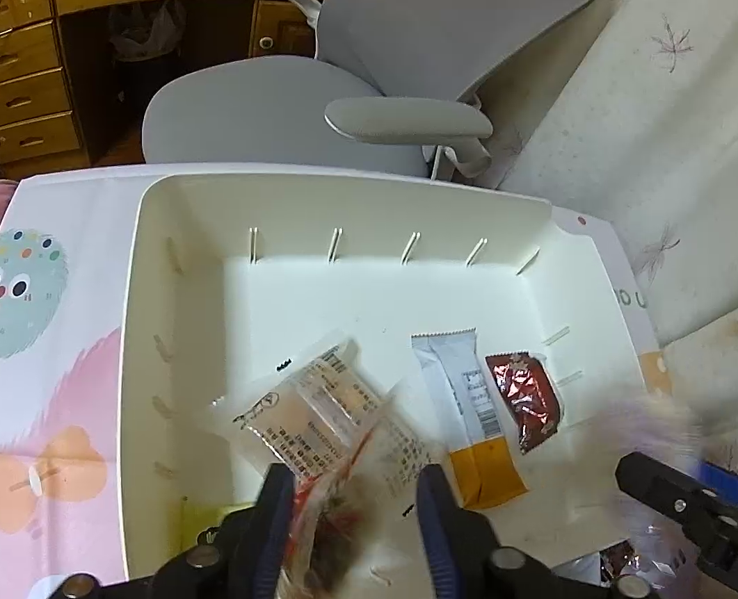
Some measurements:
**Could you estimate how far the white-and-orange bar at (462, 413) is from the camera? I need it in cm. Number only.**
27.1

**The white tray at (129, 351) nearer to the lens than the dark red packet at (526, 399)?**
yes

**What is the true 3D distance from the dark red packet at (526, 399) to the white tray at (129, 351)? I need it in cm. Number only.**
25.7

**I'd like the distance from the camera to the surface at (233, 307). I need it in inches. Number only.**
11.1

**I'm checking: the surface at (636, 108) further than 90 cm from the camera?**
no

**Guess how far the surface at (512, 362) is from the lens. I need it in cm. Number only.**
30.7

